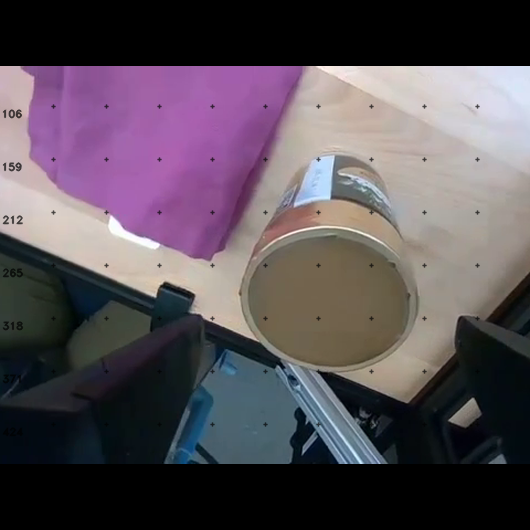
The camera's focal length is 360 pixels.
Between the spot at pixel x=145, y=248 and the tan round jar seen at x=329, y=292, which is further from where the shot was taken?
The spot at pixel x=145, y=248.
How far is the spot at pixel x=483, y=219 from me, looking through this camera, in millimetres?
199 mm.
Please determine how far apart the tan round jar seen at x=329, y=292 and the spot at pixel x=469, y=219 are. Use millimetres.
137 mm.
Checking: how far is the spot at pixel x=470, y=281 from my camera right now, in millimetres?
219 mm.
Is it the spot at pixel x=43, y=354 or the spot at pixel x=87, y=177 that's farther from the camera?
The spot at pixel x=43, y=354.
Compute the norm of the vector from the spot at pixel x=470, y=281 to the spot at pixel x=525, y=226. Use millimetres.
45 mm.
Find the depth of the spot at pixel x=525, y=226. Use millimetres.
196 mm.
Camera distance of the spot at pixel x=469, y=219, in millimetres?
201 mm.
